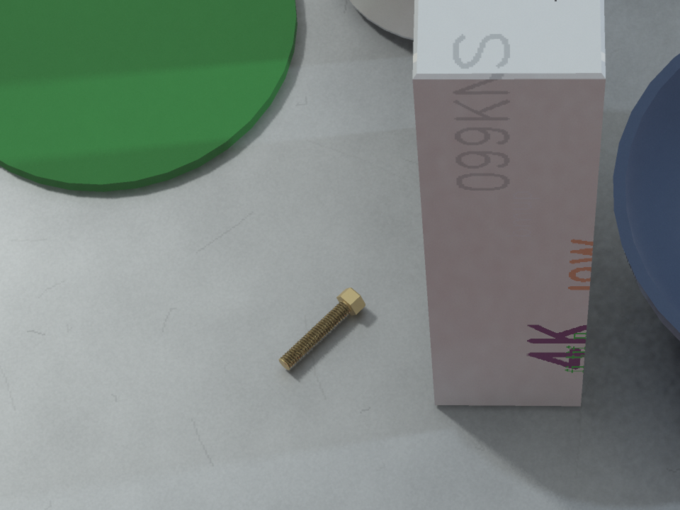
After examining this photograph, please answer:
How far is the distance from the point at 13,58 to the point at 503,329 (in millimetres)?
174

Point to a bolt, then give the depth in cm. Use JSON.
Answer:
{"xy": [324, 326], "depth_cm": 57.0}

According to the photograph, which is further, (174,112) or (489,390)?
(174,112)

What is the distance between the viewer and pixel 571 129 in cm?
43.9

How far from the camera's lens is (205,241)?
58.9 cm

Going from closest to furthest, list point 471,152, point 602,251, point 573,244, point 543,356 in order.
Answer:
point 471,152 → point 573,244 → point 543,356 → point 602,251

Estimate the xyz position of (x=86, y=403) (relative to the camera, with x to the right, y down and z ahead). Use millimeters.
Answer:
(-65, 38, 570)

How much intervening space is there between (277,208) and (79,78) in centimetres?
6.8

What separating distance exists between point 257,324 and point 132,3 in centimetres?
10.5

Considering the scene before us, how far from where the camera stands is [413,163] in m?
0.596

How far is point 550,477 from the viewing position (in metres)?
0.552

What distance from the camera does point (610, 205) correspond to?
0.586m

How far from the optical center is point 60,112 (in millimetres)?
606

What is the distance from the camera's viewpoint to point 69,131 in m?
0.603

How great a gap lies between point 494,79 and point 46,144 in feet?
0.682

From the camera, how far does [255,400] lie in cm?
56.7

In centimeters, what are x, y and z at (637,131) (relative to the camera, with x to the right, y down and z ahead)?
(7.3, -3.0, 54.8)
